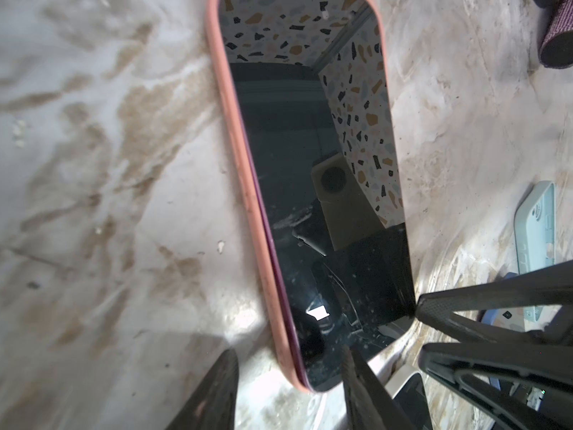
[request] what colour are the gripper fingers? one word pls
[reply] Black
[request] Compare the depth of pixel (569, 196) and pixel (140, 276). Which is farther?
[reply] Pixel (569, 196).
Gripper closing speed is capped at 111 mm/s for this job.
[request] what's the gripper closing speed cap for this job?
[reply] The gripper closing speed is capped at 111 mm/s.
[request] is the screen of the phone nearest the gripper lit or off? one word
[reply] Off
[request] From where this photo was taken, how far away is pixel (413, 249), in inches?
[reply] 6.1 in.
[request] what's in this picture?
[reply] A phone with a dark, reflective screen and a pinkish edge lies on a marbled surface between black gripper fingers, with a pale blue case and other items off to the right.
